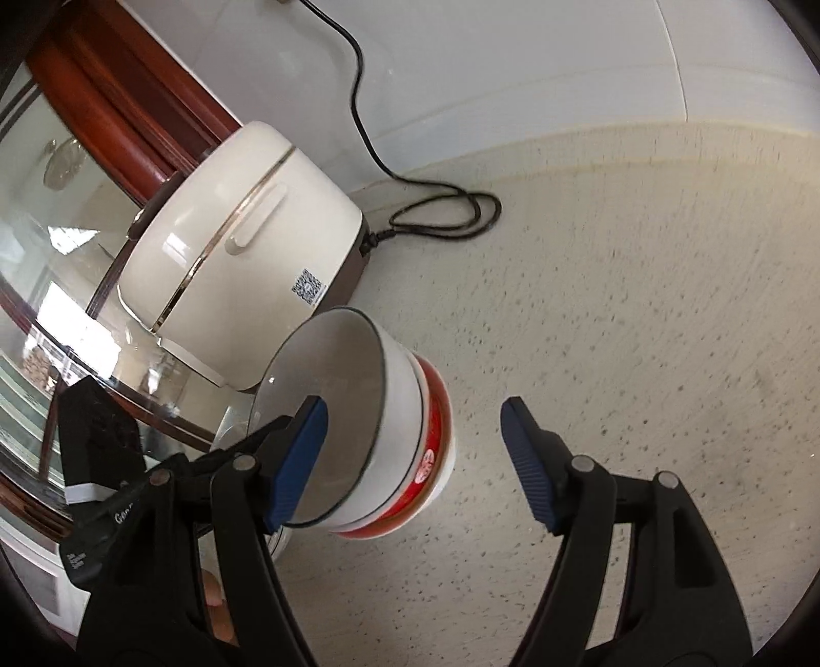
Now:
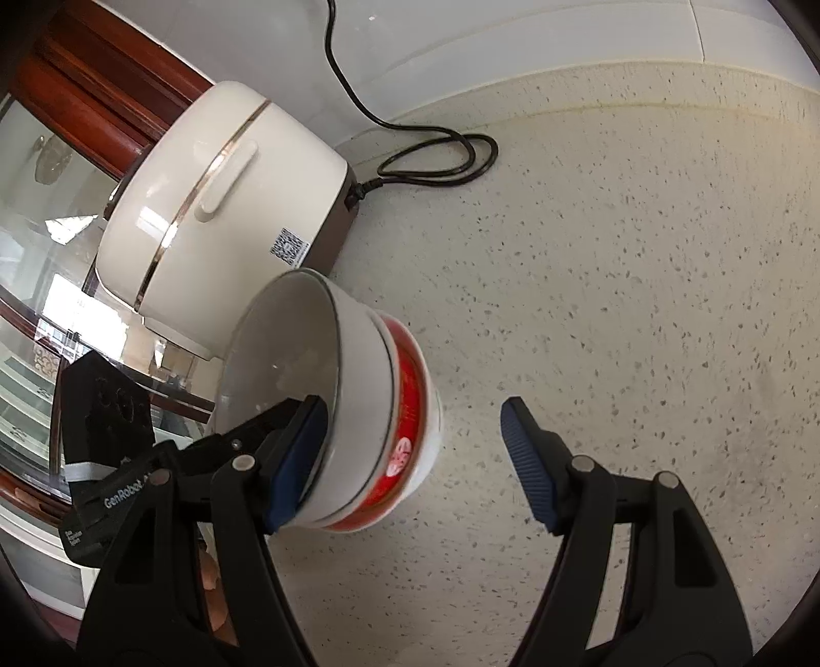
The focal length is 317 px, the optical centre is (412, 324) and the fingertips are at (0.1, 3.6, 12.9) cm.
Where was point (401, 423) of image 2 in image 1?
[428, 439]
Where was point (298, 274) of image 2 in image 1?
[341, 311]
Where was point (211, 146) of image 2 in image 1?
[241, 184]
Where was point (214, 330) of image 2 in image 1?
[231, 359]
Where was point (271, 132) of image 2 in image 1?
[298, 177]
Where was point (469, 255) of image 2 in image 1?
[475, 303]
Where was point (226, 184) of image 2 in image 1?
[258, 222]
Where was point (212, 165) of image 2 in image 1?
[243, 203]
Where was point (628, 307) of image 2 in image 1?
[613, 344]
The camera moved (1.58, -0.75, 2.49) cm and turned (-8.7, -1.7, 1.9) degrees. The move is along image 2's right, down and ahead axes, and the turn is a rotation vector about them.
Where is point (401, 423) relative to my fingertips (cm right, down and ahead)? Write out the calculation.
Match in image 1: (428, 439)
Lens distortion: small
Corrected for the turn = (428, 439) rotated by (8.7, 1.7, -1.9) degrees = (439, 386)
Shift in x = 439 - 401 = 38 px
Pixels from centre = 439 - 412 = 27 px
Depth = (focal length * move right - pixels from centre * move ahead) / shift = (317 * 1.58 - 27 * 2.49) / 38 = (500.86 - 67.23) / 38 = 433.63 / 38 = 11.4 cm
Right of the camera = (x - centre x) * depth / focal length = (401 - 412) * 11.4 / 317 = -0.4 cm
Down from the camera = (y - centre y) * depth / focal length = (423 - 324) * 11.4 / 317 = 3.6 cm
Offset = (right, down, depth) - fingertips = (-0.4, 3.6, 11.4) - (0.1, 3.6, 12.9) = (-0.5, 0.0, -1.5) cm
Between the fingers? yes
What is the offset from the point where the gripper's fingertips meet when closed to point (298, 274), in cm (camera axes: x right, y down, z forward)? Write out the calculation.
Match in image 1: (341, 311)
Lens distortion: too large to triangulate
Estimated depth ≈ 13.5 cm
Right of the camera ≈ -5.2 cm
Down from the camera ≈ -2.2 cm
Offset = (right, down, depth) - fingertips = (-5.2, -2.2, 13.5) - (0.1, 3.6, 12.9) = (-5.3, -5.8, 0.6) cm
Between the fingers? no
